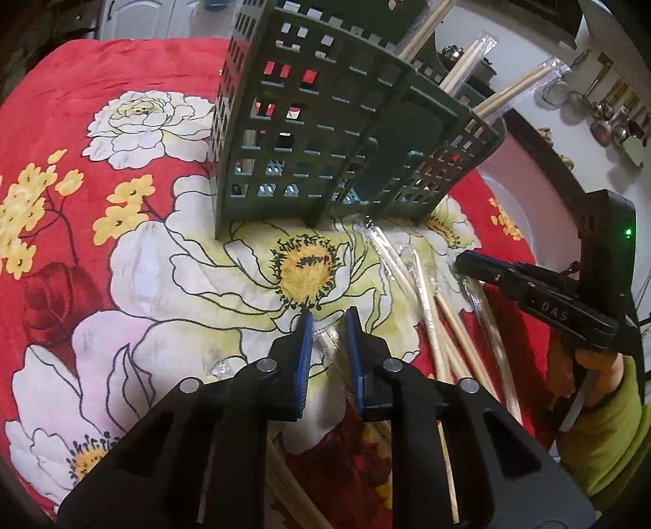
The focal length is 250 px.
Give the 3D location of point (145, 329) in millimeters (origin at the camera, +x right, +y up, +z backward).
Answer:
(-73, -29, -80)

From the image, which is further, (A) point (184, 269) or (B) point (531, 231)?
(B) point (531, 231)

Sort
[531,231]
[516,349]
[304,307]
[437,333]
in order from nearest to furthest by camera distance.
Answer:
[304,307]
[437,333]
[516,349]
[531,231]

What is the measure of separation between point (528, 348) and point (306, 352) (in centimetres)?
26.8

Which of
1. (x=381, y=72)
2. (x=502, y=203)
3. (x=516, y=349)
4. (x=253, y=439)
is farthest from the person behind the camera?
(x=502, y=203)

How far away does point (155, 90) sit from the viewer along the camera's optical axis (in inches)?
5.80

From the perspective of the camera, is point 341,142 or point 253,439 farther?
point 341,142

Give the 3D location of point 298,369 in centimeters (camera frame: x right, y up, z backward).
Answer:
(-0.9, -3.7, -7.8)

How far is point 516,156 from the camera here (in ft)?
1.23

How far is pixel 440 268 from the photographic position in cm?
18.6

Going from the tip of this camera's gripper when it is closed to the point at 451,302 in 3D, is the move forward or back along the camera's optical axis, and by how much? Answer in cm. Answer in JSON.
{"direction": "forward", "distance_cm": 4.2}

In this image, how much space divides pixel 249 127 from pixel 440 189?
15.6 centimetres

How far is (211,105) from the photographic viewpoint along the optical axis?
0.545 feet

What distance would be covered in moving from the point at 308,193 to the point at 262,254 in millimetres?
41

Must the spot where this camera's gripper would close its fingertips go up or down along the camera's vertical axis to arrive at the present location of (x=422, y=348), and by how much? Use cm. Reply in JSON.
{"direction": "down", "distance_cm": 2.0}

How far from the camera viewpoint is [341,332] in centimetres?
11.9

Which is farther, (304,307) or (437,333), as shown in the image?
(437,333)

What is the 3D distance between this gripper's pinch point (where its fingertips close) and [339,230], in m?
0.06

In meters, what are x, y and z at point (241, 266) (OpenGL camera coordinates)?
(-0.040, -0.003, -0.115)

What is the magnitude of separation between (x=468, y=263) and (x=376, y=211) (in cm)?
9.0

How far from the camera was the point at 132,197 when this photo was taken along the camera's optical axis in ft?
0.34

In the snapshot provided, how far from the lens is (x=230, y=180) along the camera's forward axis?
0.10 meters

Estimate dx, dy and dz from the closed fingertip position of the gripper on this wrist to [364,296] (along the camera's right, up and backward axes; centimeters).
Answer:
(2.2, 1.4, -0.6)

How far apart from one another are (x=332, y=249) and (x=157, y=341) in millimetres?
103

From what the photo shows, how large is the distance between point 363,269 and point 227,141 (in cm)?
10.2

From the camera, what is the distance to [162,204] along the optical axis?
0.361ft

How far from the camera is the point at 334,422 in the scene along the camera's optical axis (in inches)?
3.73
